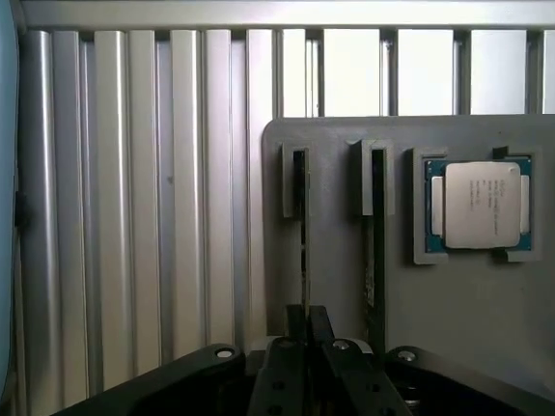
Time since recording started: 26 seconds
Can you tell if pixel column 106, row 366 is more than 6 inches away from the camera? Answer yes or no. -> yes
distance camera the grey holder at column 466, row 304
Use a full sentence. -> Relative to the camera, the grey holder at column 466, row 304 sits at a depth of 7.9 inches.
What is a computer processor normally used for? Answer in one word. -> Computing
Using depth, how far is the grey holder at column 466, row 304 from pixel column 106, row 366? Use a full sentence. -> Taking depth into account, the grey holder at column 466, row 304 and pixel column 106, row 366 are 7.7 inches apart.
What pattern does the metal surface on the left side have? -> It has raised parallel ridges with grooves between them.
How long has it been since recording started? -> It has been 26 seconds since recording started.
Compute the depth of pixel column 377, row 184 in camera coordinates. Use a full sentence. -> From where the picture was taken, pixel column 377, row 184 is about 6.9 inches away.
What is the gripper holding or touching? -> Its fingers are at the end of a thin, upright board in a slot of the grey holder.
